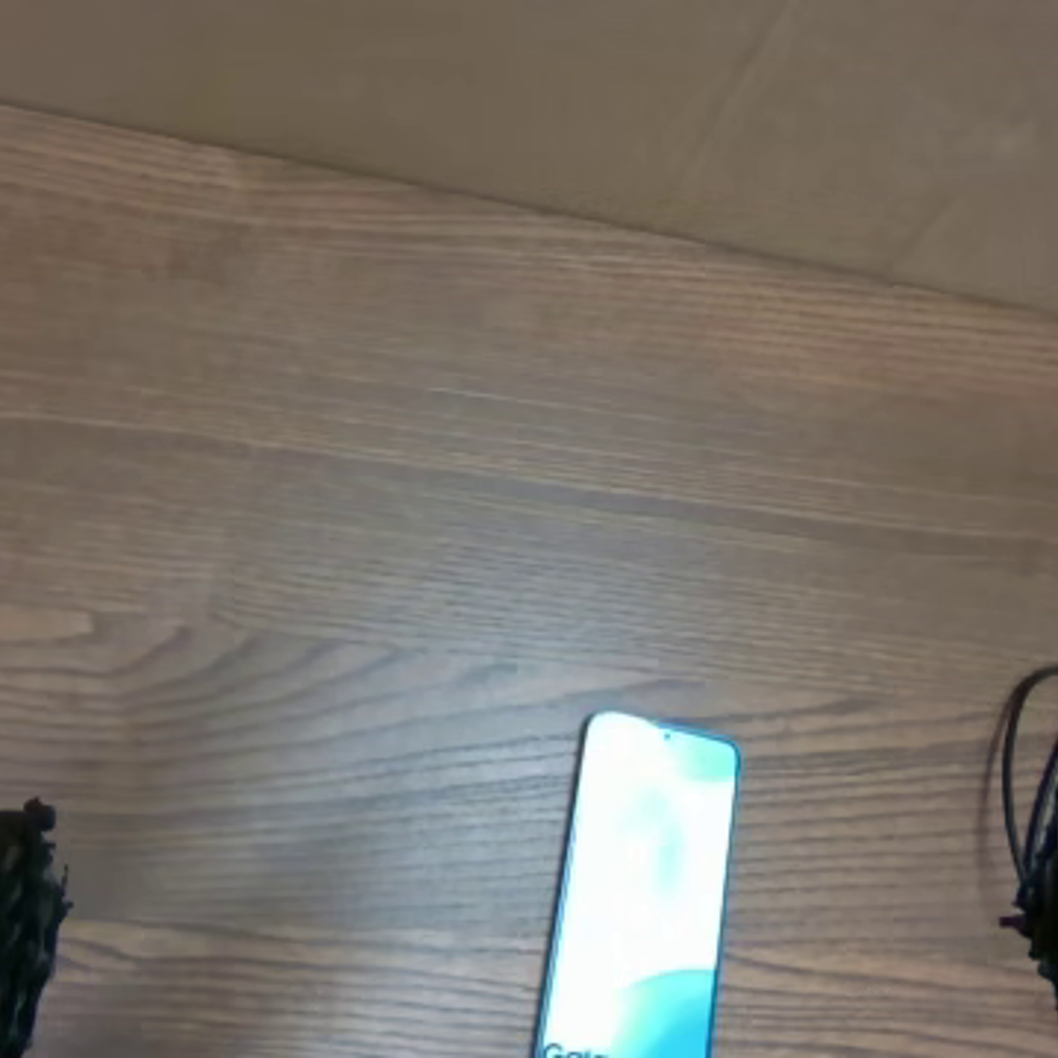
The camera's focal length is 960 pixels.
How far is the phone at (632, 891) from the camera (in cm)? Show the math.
Physical size ≈ 7.5 cm
Endpoints: (561, 882), (725, 903)
Size in the image = √((725 - 561)² + (903 - 882)²) = 165 px
Depth = focal length × physical size / size in the image = 960 × 7.5 / 165 = 43.6 cm
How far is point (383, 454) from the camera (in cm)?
46.7
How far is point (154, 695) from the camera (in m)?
0.41
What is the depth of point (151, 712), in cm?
40.5
